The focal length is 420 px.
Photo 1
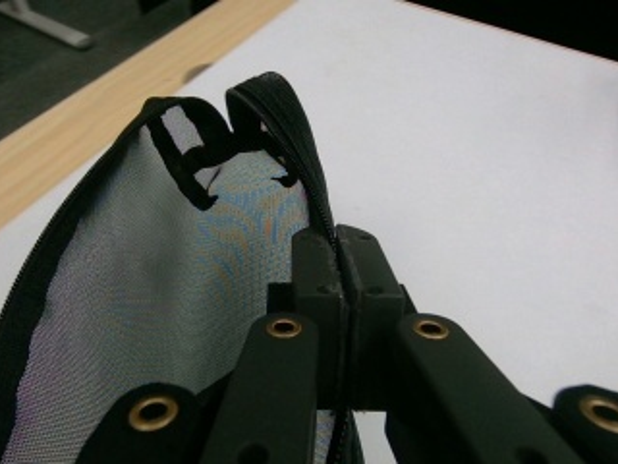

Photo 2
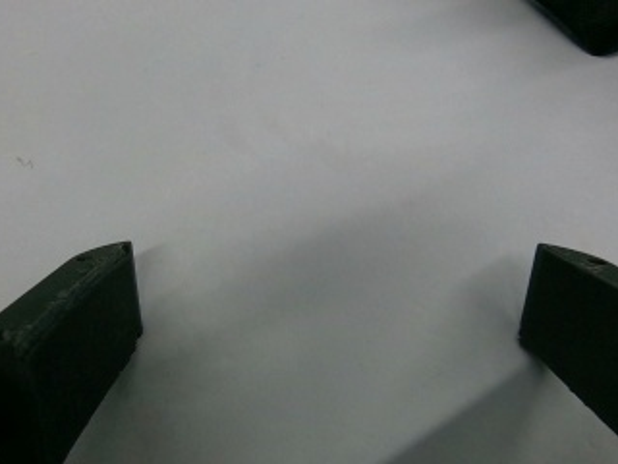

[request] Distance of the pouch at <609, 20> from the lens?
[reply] about 13.9cm
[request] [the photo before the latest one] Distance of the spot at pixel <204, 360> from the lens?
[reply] about 16.7cm
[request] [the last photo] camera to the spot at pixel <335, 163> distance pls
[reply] about 12.7cm
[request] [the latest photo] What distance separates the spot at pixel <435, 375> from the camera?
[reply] about 10.0cm
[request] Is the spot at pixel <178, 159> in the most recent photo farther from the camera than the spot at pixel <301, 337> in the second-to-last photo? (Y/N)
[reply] Y
